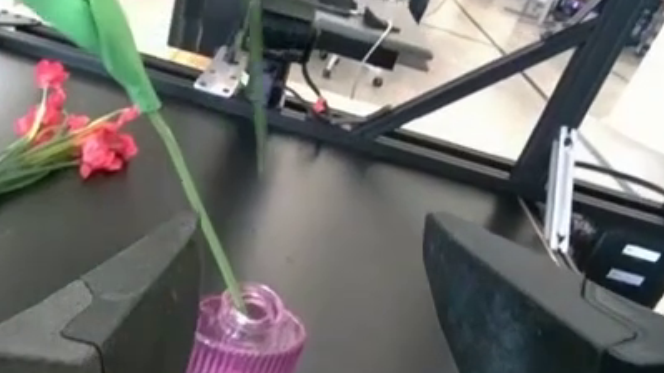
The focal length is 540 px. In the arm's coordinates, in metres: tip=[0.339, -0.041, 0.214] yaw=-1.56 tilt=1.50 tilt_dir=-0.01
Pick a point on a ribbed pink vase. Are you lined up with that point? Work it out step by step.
Ribbed pink vase: at (250, 343)
Where the gripper would land if it went straight down: below the image
Error right in the image ≈ 0.023 m
Error up in the image ≈ 0.117 m
Image right, in the arm's axes = (cos(yaw), sin(yaw)) = (cos(-1.56), sin(-1.56)) = (0.011, -1.000)
Image up, in the arm's axes = (-sin(yaw), cos(yaw)) = (1.000, 0.011)
Move = error right * image right + error up * image up = 0.023 * (0.011, -1.000) + 0.117 * (1.000, 0.011) = (0.117, -0.022) m
New position = tip + move = (0.339, -0.041) + (0.117, -0.022) = (0.456, -0.063) m
Distance to move = sqrt(0.117^2 + (-0.022)^2) = 0.119 m
Lined up (within 0.02 m)? 0.119 >= 0.02, so no
